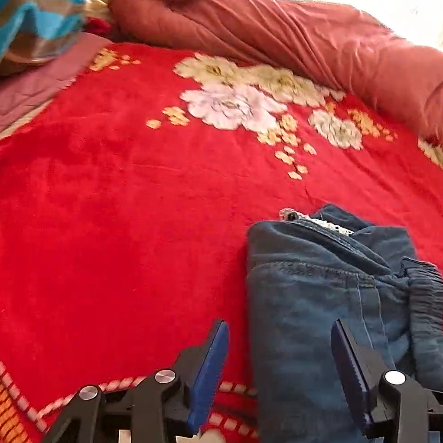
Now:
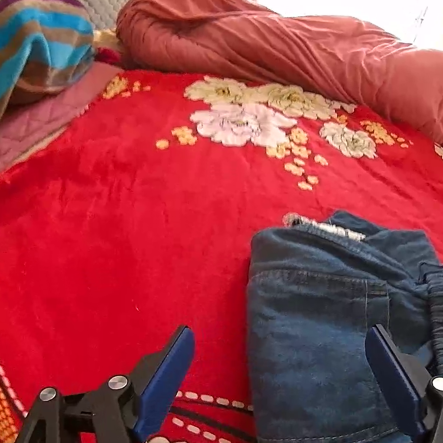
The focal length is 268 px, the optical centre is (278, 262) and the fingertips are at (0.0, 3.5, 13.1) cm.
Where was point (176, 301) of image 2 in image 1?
[177, 290]
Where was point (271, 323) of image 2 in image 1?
[273, 313]
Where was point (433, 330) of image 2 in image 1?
[411, 318]
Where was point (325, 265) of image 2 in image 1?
[321, 258]
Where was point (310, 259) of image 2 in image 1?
[307, 252]
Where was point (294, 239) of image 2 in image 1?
[292, 233]
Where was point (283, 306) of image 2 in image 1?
[285, 296]
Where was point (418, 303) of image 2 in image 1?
[399, 294]
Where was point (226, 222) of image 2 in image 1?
[220, 209]
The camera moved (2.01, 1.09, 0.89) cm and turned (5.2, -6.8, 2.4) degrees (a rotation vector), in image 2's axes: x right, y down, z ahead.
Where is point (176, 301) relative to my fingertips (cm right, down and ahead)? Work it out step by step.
Match in image 1: (177, 290)
Lens distortion: small
Without the rotation = (177, 290) rotated by (-5.2, 6.8, -2.4) degrees = (213, 317)
Shift in x = 213 - 176 = 37 px
Pixels from centre = 213 - 278 = -65 px
Depth = (focal length * move right - pixels from centre * move ahead) / shift = (268 * 2.01 - (-65) * 0.89) / 37 = (538.68 - (-57.85)) / 37 = 596.53 / 37 = 16.1 cm
Right of the camera: about -6.5 cm
Down from the camera: about 2.5 cm
Offset = (right, down, depth) - fingertips = (-6.5, 2.5, 16.1) - (0.0, 3.5, 13.1) = (-6.5, -1.0, 3.0) cm
If I closed now, would that point be between the fingertips? no
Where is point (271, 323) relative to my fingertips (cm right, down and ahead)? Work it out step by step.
Match in image 1: (273, 313)
Lens distortion: small
Without the rotation = (273, 313) rotated by (-5.2, 6.8, -2.4) degrees = (308, 339)
Shift in x = 308 - 271 = 37 px
Pixels from centre = 308 - 278 = 30 px
Depth = (focal length * move right - pixels from centre * move ahead) / shift = (268 * 2.01 - 30 * 0.89) / 37 = (538.68 - 26.7) / 37 = 511.98 / 37 = 13.8 cm
Right of the camera = (x - centre x) * depth / focal length = (271 - 278) * 13.8 / 268 = -0.4 cm
Down from the camera = (y - centre y) * depth / focal length = (323 - 262) * 13.8 / 268 = 3.1 cm
Offset = (right, down, depth) - fingertips = (-0.4, 3.1, 13.8) - (0.0, 3.5, 13.1) = (-0.4, -0.4, 0.7) cm
If I closed now, would that point be between the fingertips? maybe
